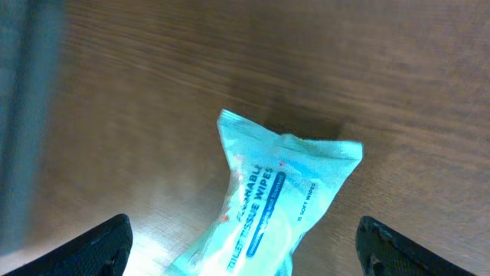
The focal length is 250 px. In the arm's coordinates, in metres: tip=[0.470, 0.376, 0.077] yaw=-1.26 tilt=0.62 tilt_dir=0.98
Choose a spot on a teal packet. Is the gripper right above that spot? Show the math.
Teal packet: at (292, 171)
Going straight down, the gripper lands at: (273, 206)
Error right in the picture ≈ 0.009 m
Error up in the picture ≈ 0.018 m
Picture right, in the arm's axes = (cos(yaw), sin(yaw)) = (cos(-1.26), sin(-1.26)) = (0.306, -0.952)
Picture up, in the arm's axes = (-sin(yaw), cos(yaw)) = (0.952, 0.306)
Move = error right * picture right + error up * picture up = 0.009 * (0.306, -0.952) + 0.018 * (0.952, 0.306) = (0.020, -0.003) m
Target = tip + move = (0.470, 0.376) + (0.020, -0.003) = (0.490, 0.373) m
Distance to move = sqrt(0.020^2 + (-0.003)^2) = 0.02022 m
Lined up (within 0.02 m)? 0.02022 >= 0.02, so no
